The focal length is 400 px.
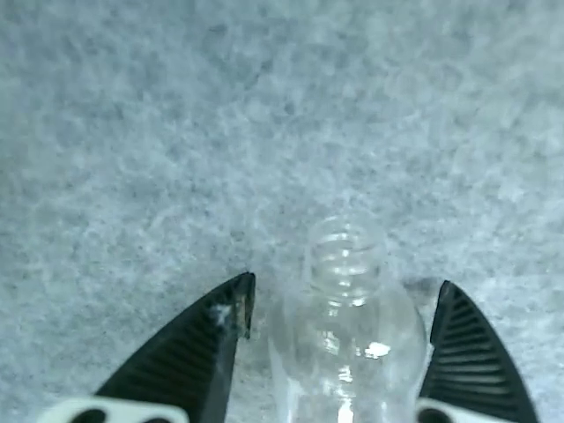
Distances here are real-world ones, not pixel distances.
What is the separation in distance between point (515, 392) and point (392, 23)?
8.2 centimetres

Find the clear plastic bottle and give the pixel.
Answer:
[348,338]

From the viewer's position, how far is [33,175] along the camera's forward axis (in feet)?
0.37

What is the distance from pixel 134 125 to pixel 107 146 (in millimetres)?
10

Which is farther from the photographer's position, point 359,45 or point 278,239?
point 278,239

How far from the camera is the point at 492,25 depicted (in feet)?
0.30

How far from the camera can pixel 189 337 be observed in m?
0.09

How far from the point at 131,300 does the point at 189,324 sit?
0.04 metres

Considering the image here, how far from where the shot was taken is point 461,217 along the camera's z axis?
4.37 inches

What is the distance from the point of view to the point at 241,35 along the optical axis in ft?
0.31

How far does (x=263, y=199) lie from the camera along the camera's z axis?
0.11 meters

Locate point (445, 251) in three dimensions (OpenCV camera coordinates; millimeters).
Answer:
(45, 12, 116)

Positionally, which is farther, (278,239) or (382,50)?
(278,239)

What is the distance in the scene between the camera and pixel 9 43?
98 millimetres

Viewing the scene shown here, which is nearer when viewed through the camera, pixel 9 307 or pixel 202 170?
pixel 202 170

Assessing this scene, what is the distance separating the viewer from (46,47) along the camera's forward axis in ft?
0.32

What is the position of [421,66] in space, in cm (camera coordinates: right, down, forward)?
(3.1, -3.5, 9.5)

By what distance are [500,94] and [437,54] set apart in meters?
0.02
